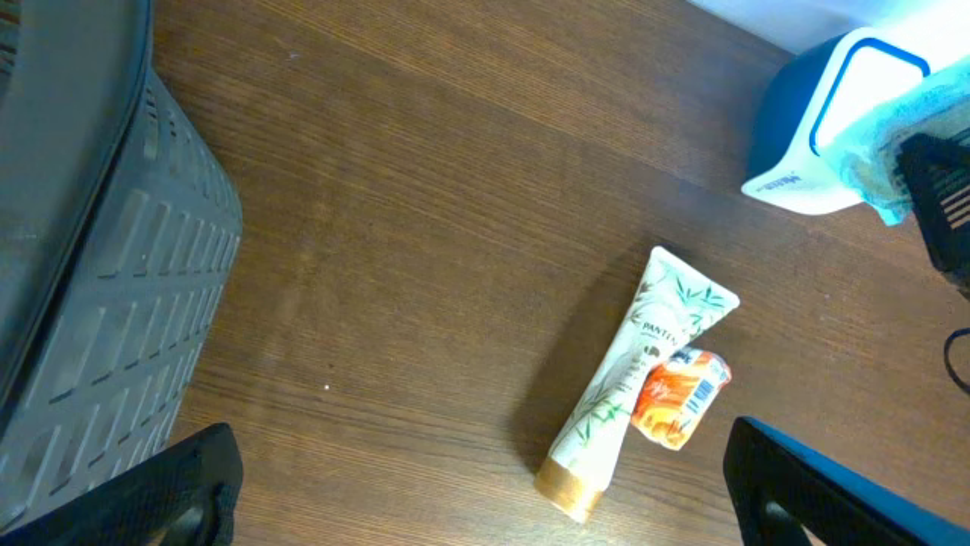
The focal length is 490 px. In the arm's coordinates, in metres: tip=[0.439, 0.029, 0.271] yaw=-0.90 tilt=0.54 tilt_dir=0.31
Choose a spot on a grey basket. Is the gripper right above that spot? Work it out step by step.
Grey basket: at (112, 351)
Going straight down, the gripper lands at: (407, 335)
Error right in the picture ~ -0.108 m
Error up in the picture ~ 0.010 m (measured in the arm's xy plane; from this camera angle, the point appears below the landing spot)
Picture right, in the arm's axes = (cos(yaw), sin(yaw)) = (cos(-0.90), sin(-0.90)) = (0.622, -0.783)
Picture up, in the arm's axes = (-sin(yaw), cos(yaw)) = (0.783, 0.622)
Move = error right * picture right + error up * picture up = -0.108 * (0.622, -0.783) + 0.010 * (0.783, 0.622) = (-0.059, 0.091) m
New position = tip + move = (0.439, 0.029) + (-0.059, 0.091) = (0.380, 0.120) m
Distance to move = sqrt((-0.059)**2 + 0.091**2) = 0.108 m
Lined up (within 0.02 m)? 0.108 >= 0.02, so no
